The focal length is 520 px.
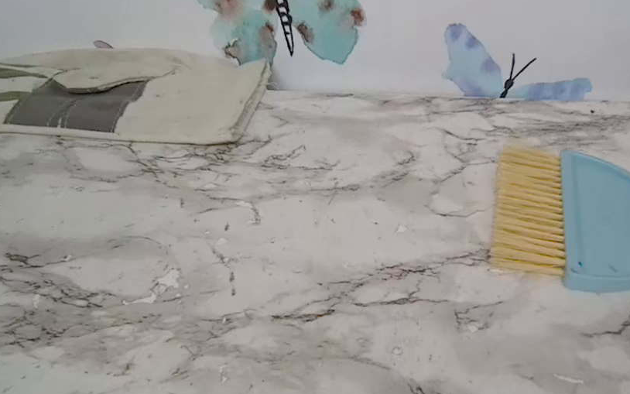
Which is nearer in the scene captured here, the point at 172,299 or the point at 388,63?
the point at 172,299

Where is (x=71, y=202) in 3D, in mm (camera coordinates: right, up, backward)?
(-145, -5, -335)

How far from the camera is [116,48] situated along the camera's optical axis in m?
0.492

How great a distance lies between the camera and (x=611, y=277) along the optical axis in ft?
0.837

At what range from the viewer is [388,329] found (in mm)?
244

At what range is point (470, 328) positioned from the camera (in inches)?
9.48

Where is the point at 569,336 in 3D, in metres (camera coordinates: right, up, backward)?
(0.123, -0.062, -0.234)

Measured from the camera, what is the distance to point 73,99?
42.9 cm

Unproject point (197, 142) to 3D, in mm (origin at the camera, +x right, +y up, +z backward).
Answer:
(-79, 34, -381)

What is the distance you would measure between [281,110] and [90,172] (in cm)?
14.6

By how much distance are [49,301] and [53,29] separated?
30.0 cm

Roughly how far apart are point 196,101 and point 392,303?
243 millimetres

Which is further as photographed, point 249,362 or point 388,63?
point 388,63

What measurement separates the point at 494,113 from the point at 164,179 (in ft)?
0.839

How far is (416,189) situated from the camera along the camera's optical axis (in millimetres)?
333

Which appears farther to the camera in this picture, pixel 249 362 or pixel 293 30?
pixel 293 30

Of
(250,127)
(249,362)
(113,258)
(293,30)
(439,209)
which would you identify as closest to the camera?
(249,362)

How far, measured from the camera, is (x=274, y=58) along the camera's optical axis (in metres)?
0.475

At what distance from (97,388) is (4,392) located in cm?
3.9

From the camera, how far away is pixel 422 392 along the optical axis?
8.44 inches

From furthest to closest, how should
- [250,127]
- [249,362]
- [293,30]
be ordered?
[293,30], [250,127], [249,362]

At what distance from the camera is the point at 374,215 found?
1.026 feet

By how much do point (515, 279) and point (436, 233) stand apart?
53 mm
